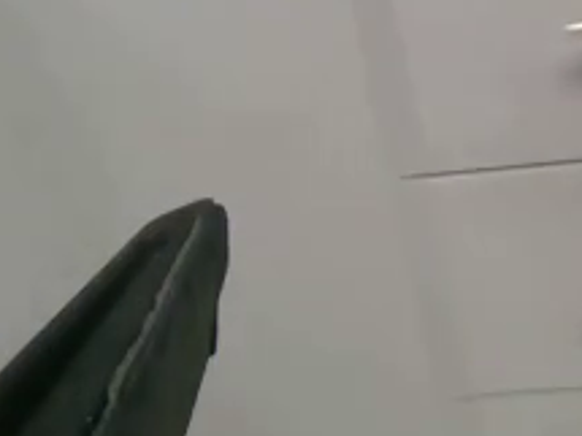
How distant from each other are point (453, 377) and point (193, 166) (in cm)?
27.6

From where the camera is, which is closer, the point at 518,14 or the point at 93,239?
the point at 518,14

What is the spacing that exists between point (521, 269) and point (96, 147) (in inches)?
12.32

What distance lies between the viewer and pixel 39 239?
0.715 metres

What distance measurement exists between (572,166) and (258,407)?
363mm

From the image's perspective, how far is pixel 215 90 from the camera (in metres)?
0.606

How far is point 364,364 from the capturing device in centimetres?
74.3

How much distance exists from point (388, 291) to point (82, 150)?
0.239 meters

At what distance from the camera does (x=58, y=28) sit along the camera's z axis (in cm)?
59.9

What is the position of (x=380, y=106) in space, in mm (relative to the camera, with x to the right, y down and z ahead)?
(61, -74, 591)

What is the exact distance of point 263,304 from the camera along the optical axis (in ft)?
2.361

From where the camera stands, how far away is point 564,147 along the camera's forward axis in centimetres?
58.1

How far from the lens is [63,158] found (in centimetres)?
66.4

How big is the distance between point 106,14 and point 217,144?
10.8 cm

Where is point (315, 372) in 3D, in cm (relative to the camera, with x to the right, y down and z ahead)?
(2.3, 13.0, 75.9)

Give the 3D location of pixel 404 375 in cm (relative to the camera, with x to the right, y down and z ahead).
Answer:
(9.7, 13.2, 74.4)

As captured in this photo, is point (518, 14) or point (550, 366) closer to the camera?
point (518, 14)

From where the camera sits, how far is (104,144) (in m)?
0.651

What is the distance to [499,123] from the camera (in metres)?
0.580

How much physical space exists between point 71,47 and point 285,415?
36.6 cm
